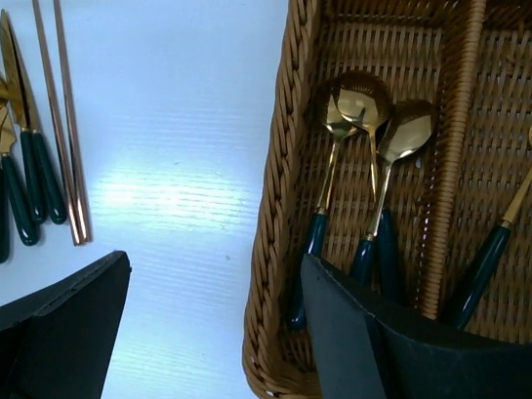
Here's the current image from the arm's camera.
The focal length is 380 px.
Operator: How much distance separates the camera from the spoon located at (459, 309)? A rough figure will do. Tell me briefly.
Robot: The spoon located at (459, 309) sits about 0.25 m away.
Operator: Find which of the wicker tray located at (422, 34) and the green-handled utensil located at (340, 129) is closer to the robot's fingertips. Tell me briefly.
Robot: closer: the green-handled utensil
Operator: Does reaching the spoon located at (459, 309) mean moving the hand left or right? Tell me briefly.
Robot: Right, no doubt.
